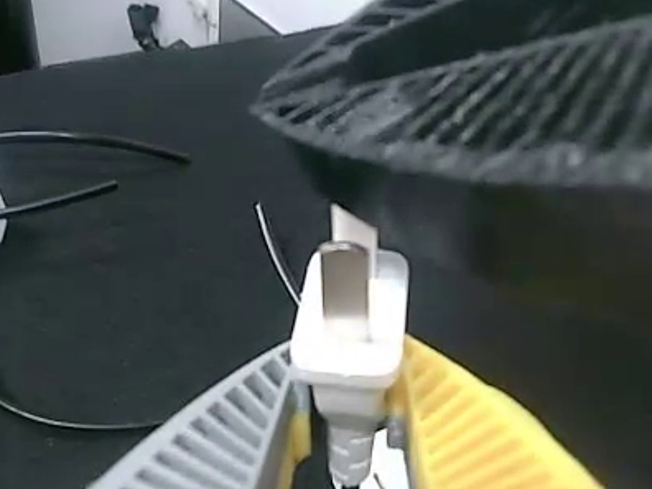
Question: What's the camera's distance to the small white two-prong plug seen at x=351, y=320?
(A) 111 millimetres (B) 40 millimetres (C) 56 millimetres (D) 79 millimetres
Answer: A

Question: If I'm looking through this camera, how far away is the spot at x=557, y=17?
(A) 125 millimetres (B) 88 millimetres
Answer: B

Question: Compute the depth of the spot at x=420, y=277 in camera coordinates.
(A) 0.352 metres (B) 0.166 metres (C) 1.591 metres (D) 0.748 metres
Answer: A

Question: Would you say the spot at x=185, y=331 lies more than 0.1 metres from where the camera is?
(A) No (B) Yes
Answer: B

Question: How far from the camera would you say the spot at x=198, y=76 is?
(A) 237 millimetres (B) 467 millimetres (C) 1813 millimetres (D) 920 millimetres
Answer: B

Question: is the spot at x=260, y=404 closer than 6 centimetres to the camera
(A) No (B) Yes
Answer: A

